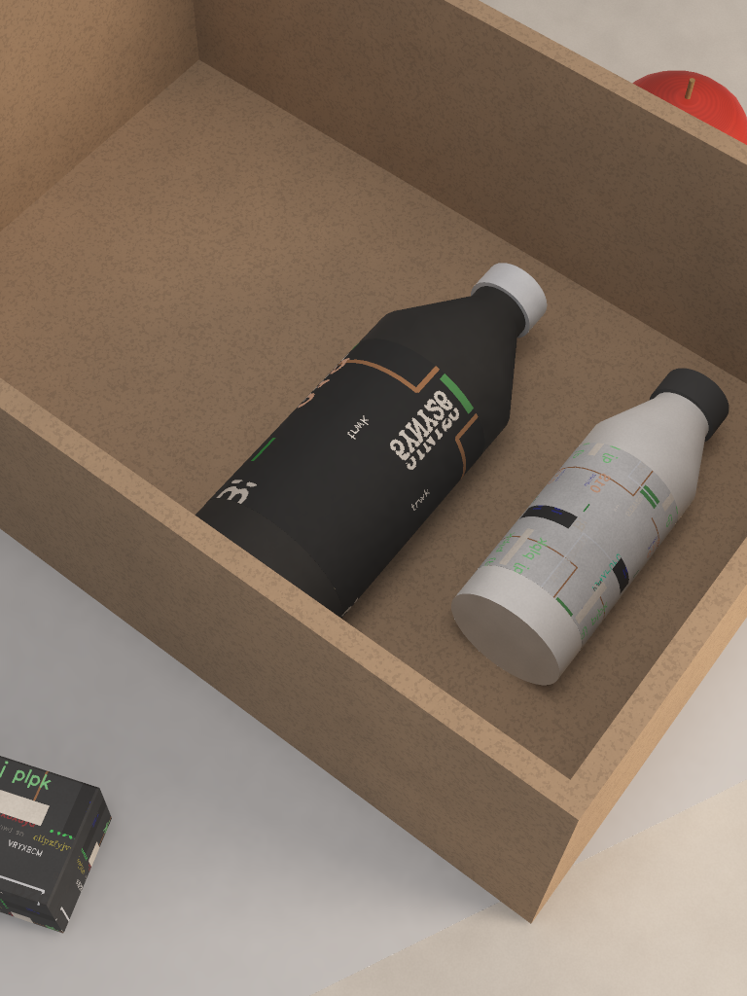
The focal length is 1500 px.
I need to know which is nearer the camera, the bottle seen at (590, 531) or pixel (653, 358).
bottle seen at (590, 531)
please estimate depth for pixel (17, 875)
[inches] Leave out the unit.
20.1
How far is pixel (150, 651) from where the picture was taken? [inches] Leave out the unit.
23.3
